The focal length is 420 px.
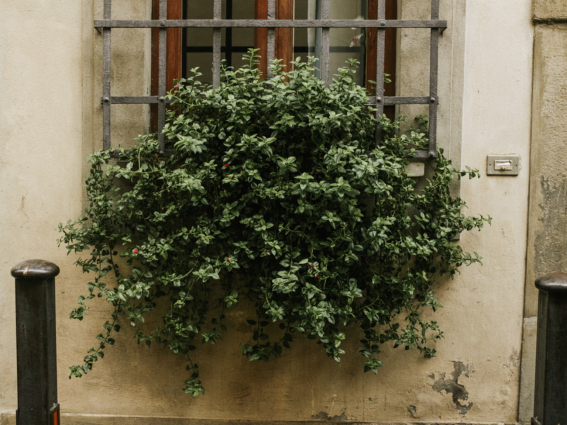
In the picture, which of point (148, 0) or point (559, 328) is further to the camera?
point (148, 0)

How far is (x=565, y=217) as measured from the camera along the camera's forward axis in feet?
8.99

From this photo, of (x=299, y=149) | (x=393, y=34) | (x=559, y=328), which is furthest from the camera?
(x=393, y=34)

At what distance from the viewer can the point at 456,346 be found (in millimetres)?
2809

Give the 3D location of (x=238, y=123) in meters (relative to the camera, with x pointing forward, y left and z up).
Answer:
(2.35, 0.25, 0.49)

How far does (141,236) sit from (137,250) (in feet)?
0.71

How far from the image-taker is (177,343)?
252 cm

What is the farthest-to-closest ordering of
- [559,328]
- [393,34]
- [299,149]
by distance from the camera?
[393,34] > [299,149] > [559,328]

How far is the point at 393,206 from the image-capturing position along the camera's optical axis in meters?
2.49

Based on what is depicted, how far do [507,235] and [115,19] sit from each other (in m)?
2.85

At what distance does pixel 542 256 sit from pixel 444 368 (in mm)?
962

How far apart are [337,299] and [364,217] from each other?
1.65 feet

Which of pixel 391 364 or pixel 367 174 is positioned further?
pixel 391 364

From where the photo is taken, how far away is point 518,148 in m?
2.75

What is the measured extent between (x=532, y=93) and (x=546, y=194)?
0.65 meters

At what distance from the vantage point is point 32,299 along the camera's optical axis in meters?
1.85

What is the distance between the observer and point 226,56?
2959 millimetres

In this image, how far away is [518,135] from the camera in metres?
2.75

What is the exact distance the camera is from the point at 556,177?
8.96 feet

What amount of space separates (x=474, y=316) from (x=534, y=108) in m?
1.38

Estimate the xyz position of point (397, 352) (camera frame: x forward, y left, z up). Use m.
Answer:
(2.82, -0.75, -0.93)

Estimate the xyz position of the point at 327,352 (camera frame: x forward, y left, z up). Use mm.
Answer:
(2379, -248, -788)
